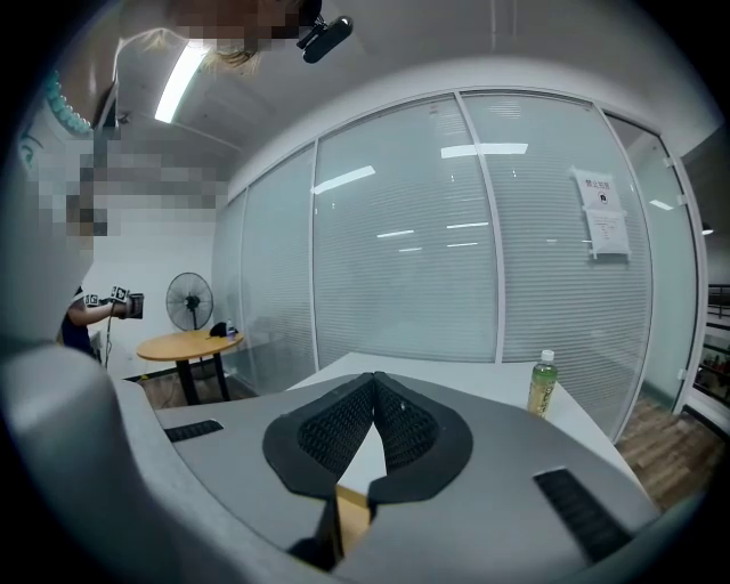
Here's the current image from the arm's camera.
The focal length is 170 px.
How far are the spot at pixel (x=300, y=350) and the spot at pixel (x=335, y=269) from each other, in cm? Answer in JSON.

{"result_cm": 68.5}

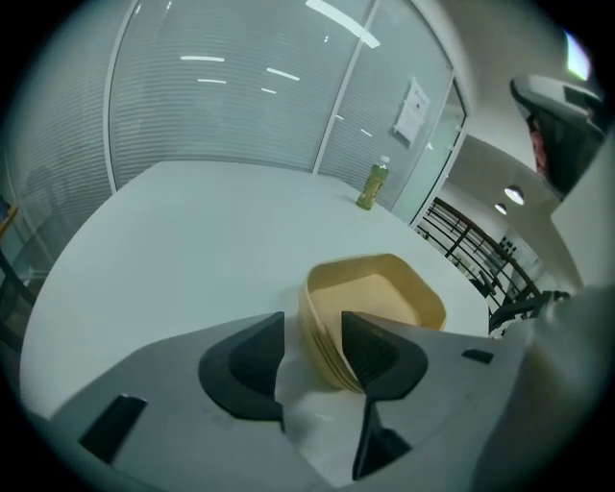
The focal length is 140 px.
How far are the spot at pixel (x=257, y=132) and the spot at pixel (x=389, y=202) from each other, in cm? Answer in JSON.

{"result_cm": 137.3}

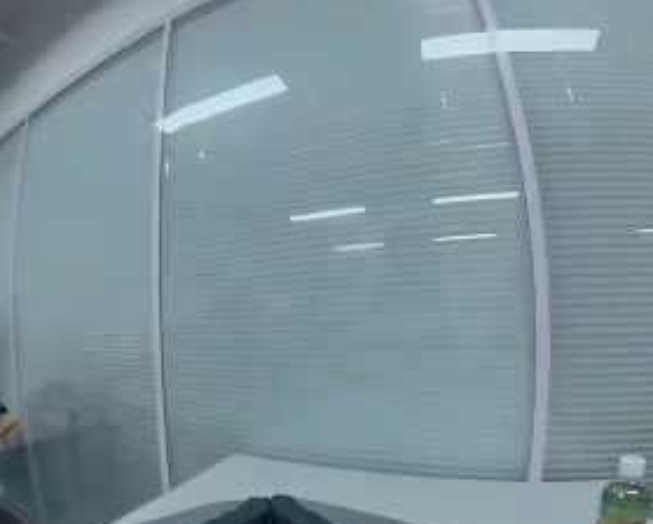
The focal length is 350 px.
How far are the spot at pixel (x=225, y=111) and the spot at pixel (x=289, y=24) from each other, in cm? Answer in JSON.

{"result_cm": 35.9}

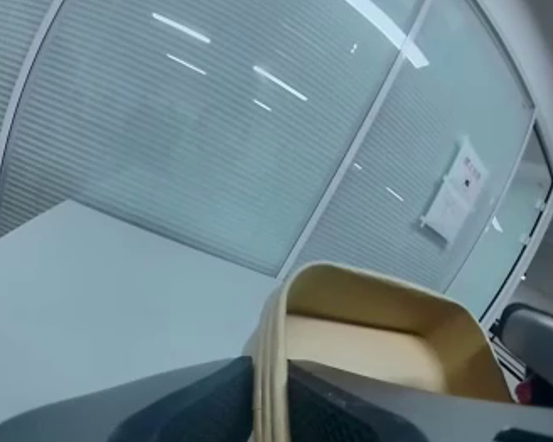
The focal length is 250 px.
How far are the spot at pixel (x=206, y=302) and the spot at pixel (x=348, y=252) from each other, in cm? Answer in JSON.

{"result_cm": 67.3}

